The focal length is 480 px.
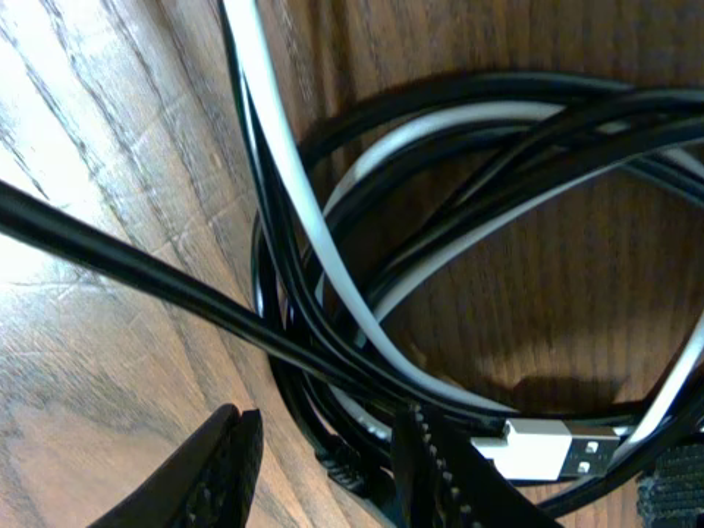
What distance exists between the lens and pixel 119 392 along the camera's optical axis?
0.104 meters

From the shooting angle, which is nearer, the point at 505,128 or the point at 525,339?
the point at 505,128

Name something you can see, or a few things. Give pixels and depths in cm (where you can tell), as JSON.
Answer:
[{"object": "straight black cord", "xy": [77, 241]}, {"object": "coil", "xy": [518, 162], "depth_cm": 8.0}, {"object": "white USB plug", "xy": [546, 449], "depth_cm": 11.1}]

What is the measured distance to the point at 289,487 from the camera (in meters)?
0.130

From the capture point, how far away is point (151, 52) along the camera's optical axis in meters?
0.068

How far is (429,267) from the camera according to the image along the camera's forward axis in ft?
0.287

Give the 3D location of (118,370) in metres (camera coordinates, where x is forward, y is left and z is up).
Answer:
(0.100, 0.051, -0.023)

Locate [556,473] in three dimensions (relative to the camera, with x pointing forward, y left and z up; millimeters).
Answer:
(116, -49, -50)

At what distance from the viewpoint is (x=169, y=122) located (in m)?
0.074

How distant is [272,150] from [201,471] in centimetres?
4.7

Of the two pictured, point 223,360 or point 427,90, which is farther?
point 223,360

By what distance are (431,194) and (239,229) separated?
0.115 feet

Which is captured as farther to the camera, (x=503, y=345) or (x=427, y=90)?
(x=503, y=345)

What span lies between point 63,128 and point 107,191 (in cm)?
1.2

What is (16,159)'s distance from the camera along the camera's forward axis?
74 mm

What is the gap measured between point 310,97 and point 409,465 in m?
0.066

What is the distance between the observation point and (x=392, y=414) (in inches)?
4.08

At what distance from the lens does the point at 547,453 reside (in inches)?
4.41
